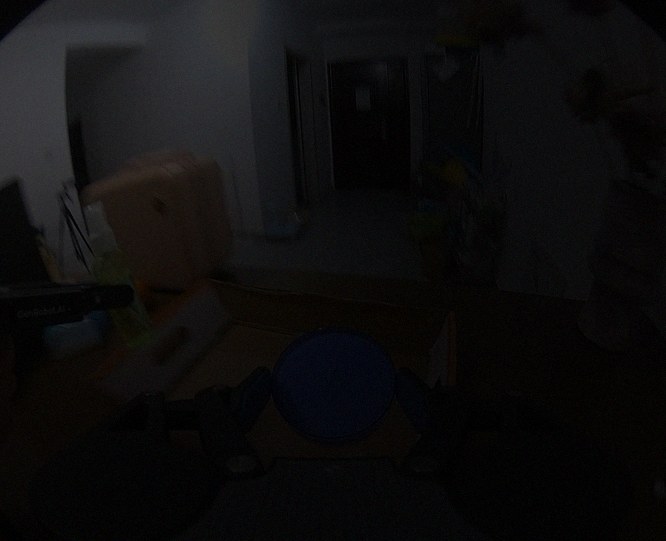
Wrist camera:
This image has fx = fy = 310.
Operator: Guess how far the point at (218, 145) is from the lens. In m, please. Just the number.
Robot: 2.47
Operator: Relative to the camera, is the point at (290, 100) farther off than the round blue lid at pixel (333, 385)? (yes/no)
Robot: Yes
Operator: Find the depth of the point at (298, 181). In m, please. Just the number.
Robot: 3.55
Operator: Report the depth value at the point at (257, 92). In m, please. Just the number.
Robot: 2.27
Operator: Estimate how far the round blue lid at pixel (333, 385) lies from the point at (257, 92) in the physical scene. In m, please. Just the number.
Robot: 2.96
